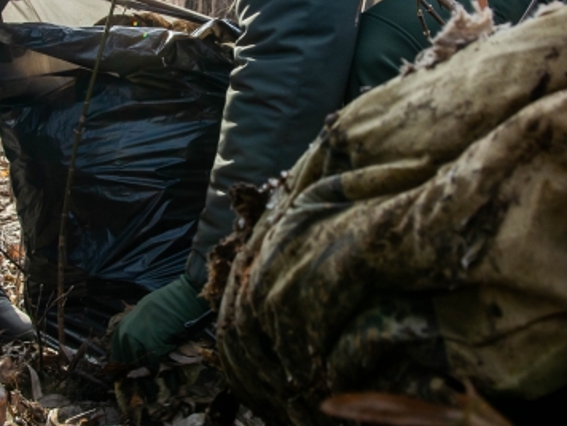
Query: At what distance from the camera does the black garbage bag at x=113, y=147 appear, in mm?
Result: Roughly 1854 millimetres.
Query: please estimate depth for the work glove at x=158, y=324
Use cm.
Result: Depth: 154.9 centimetres.
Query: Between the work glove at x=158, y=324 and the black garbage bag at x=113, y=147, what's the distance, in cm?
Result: It's about 40.6 centimetres.
